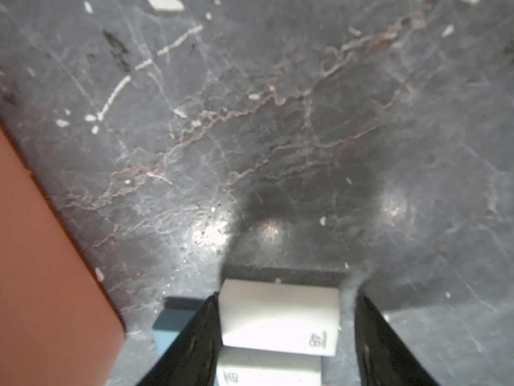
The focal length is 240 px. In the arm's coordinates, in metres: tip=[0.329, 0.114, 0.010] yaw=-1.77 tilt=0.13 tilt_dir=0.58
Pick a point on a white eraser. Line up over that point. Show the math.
White eraser: at (280, 318)
Spot straight below the gripper: (293, 308)
Offset right in the image ~ -0.004 m
Offset up in the image ~ -0.001 m
Image right, in the arm's axes = (cos(yaw), sin(yaw)) = (cos(-1.77), sin(-1.77)) = (-0.198, -0.980)
Image up, in the arm's axes = (-sin(yaw), cos(yaw)) = (0.980, -0.198)
Move = offset right * image right + offset up * image up = -0.004 * (-0.198, -0.980) + (-0.001) * (0.980, -0.198) = (0.000, 0.004) m
Goal = tip + move = (0.329, 0.114) + (0.000, 0.004) = (0.329, 0.118) m
Length of the move = sqrt(0.000**2 + 0.004**2) = 0.004 m
Lined up already (within 0.02 m)? 0.004 < 0.02, so yes
